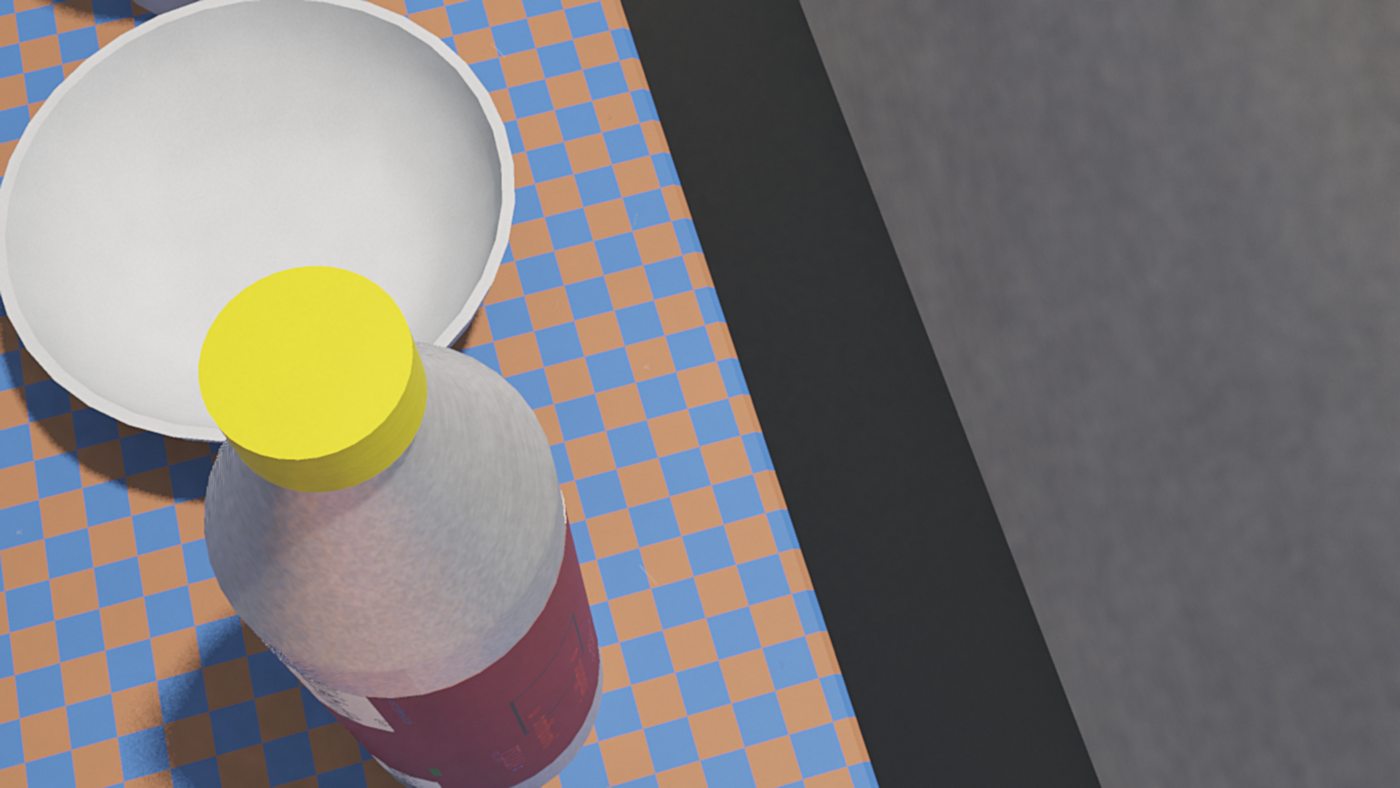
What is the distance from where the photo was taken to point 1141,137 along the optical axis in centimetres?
67.6

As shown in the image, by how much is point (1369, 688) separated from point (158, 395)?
0.446 meters

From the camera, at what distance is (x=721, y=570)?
40.7 cm

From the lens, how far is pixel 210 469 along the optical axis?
0.419 m

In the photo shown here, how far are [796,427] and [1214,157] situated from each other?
19.37 inches

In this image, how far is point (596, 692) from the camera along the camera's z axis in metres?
0.381

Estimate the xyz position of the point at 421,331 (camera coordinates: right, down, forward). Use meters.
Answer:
(-0.072, -0.016, 0.421)

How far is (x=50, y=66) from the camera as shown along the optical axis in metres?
0.470

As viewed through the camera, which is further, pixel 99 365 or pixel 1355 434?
pixel 1355 434

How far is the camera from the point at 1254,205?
59.4 centimetres

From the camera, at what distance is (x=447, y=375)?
10.26 inches

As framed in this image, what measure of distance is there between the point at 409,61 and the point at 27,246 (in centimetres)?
10.9

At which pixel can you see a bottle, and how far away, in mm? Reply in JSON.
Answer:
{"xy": [397, 534], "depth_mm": 248}

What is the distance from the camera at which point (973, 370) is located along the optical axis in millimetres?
1016

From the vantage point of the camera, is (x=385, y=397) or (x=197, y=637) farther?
(x=197, y=637)

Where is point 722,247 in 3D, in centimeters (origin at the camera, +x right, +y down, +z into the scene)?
(1.6, -10.2, 113.1)

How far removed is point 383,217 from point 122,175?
0.070 meters

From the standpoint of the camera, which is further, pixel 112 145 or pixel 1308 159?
pixel 1308 159
